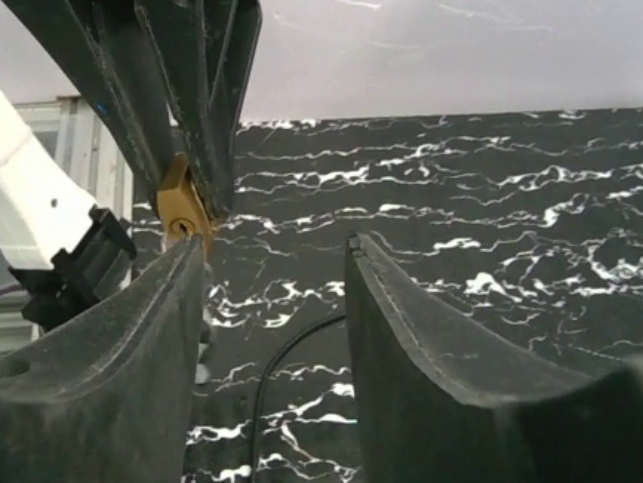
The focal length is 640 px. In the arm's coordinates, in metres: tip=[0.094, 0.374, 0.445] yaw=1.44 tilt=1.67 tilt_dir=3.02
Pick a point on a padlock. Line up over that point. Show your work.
Padlock: at (182, 205)
Where the gripper would land: below the image
Offset right in the image ≈ -0.025 m
Offset up in the image ≈ 0.043 m
Image right, in the arm's axes = (cos(yaw), sin(yaw)) = (cos(1.44), sin(1.44)) = (0.130, 0.991)
Image up, in the arm's axes = (-sin(yaw), cos(yaw)) = (-0.991, 0.130)
Move = offset right × image right + offset up × image up = -0.025 × (0.130, 0.991) + 0.043 × (-0.991, 0.130) = (-0.046, -0.019) m
Target = tip + move = (0.094, 0.374) + (-0.046, -0.019) = (0.048, 0.355) m
Distance to move = √((-0.046)² + (-0.019)²) = 0.050 m
Lined up before moving (within 0.02 m)? 0.050 ≥ 0.02, so no
